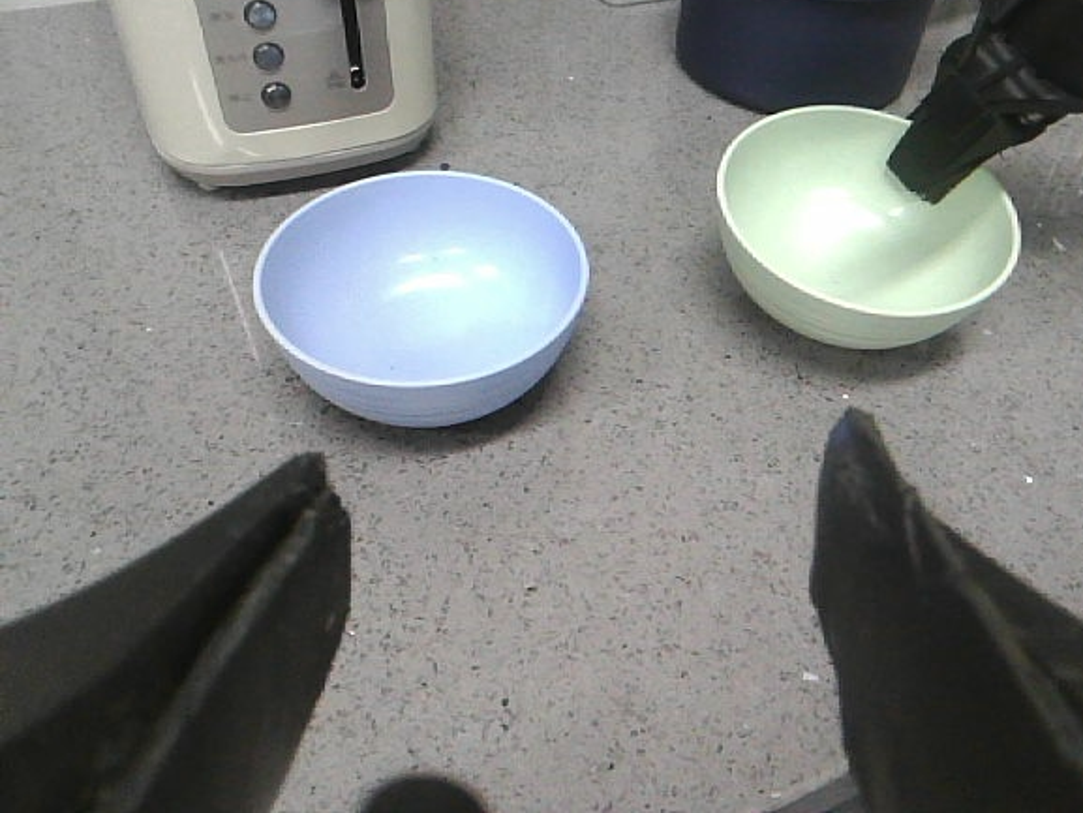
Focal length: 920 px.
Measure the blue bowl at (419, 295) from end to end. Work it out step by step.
Actual size ≈ 12.8 cm
Opposite edges: (254, 298), (582, 298)
Apparent size = 582 - 254 = 328 px
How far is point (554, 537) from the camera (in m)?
0.354
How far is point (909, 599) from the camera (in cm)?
9.3
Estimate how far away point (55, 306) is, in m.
0.427
